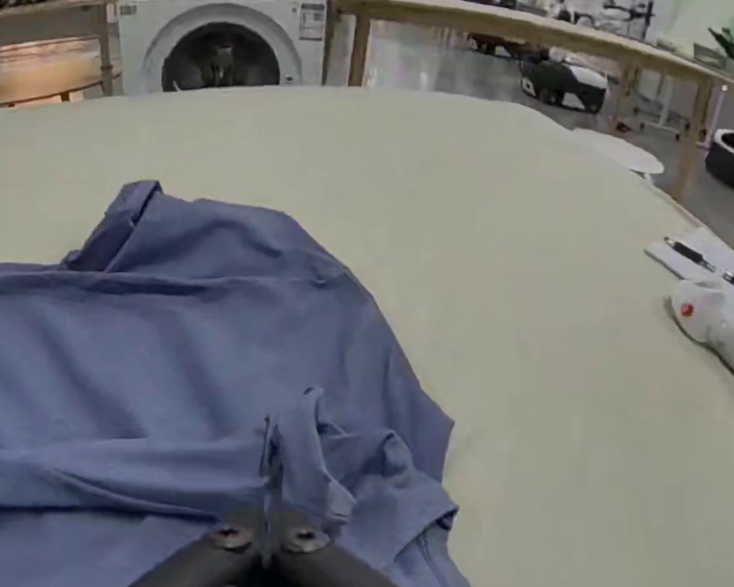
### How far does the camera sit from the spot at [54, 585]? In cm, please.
17.6 centimetres

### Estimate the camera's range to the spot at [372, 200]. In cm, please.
52.9 centimetres

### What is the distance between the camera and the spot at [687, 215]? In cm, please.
64.9 centimetres

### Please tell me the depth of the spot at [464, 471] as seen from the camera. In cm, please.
27.2 centimetres

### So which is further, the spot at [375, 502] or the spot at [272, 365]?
the spot at [272, 365]

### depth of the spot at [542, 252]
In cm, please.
48.7 centimetres

